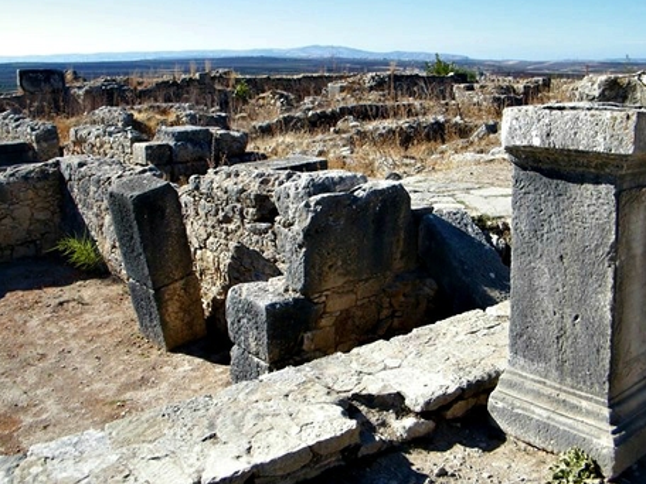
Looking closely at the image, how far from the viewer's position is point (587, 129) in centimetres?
231

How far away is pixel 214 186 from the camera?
253 inches

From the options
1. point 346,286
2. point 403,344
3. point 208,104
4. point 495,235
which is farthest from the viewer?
point 208,104

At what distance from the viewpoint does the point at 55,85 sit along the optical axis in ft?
62.2

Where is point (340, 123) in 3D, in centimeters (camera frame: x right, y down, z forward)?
(38, -251, 1382)

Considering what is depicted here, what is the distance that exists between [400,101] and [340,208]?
1377 centimetres

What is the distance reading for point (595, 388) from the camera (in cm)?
258

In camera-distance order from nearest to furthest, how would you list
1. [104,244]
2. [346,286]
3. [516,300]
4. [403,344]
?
1. [516,300]
2. [403,344]
3. [346,286]
4. [104,244]

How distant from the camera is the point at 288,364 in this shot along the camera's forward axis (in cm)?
475

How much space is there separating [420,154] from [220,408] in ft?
28.7

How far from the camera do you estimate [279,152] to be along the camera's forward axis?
11720 millimetres

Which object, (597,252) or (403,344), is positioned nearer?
(597,252)

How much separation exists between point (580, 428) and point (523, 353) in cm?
38

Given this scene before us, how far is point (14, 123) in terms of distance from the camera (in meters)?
13.3

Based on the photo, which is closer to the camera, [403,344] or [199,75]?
[403,344]

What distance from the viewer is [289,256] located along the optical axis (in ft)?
15.8

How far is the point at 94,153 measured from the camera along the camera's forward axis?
1179 centimetres

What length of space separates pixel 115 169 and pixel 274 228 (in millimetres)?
3614

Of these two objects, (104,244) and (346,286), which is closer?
(346,286)

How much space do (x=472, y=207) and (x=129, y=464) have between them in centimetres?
466

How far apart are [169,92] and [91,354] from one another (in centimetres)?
1516

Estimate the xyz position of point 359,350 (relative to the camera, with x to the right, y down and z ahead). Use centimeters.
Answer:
(20, 60, 367)

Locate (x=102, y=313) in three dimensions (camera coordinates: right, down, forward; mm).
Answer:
(-2433, 789, 7380)
